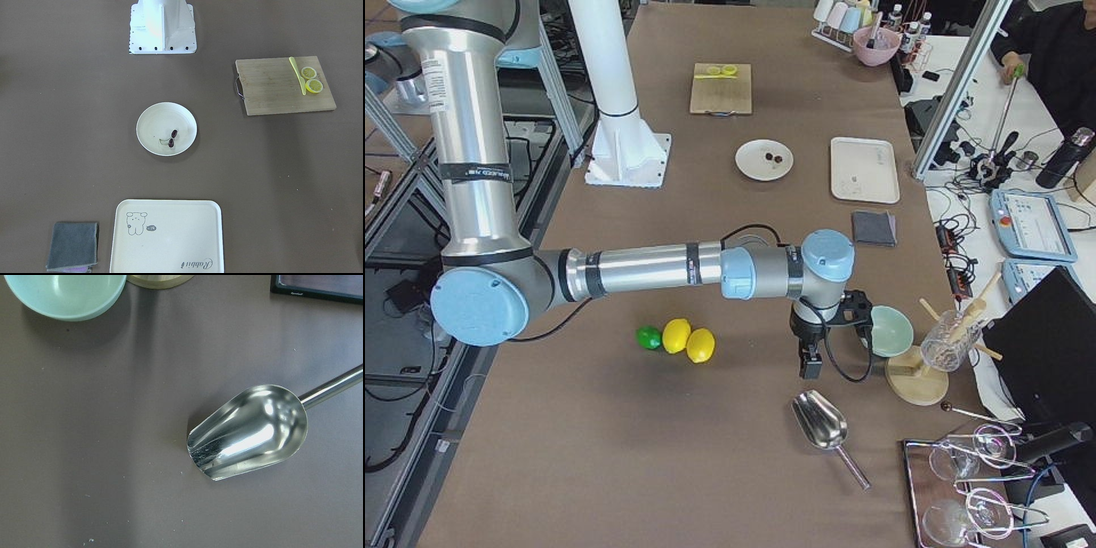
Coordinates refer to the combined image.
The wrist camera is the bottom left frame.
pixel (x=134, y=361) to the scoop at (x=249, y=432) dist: 19 centimetres.
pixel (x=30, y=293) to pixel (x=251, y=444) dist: 35 centimetres.
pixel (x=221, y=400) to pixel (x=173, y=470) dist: 12 centimetres.
